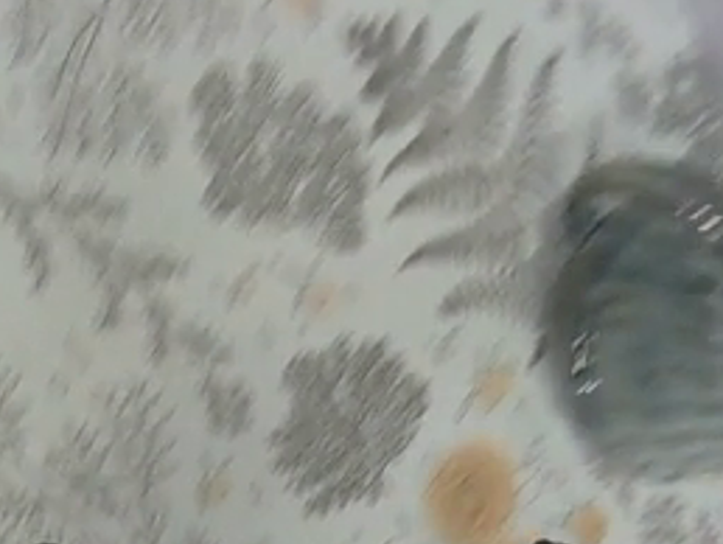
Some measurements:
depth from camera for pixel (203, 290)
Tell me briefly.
From the lens, pixel (203, 290) is about 350 millimetres away.
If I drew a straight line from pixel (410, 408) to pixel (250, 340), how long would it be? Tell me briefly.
A string stretched from pixel (410, 408) to pixel (250, 340) would measure 66 millimetres.
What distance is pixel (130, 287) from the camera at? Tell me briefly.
From the viewpoint of this photo, pixel (130, 287) is 339 millimetres away.
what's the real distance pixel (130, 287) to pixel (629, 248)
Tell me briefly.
A string stretched from pixel (130, 287) to pixel (629, 248) would measure 167 millimetres.
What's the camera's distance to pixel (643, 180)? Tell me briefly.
Relative to the camera, pixel (643, 180) sits at a depth of 355 millimetres.
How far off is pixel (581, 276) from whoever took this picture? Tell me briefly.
Pixel (581, 276) is at a depth of 399 millimetres.
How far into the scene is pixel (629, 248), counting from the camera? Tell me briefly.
The distance from the camera to pixel (629, 248) is 380 millimetres.
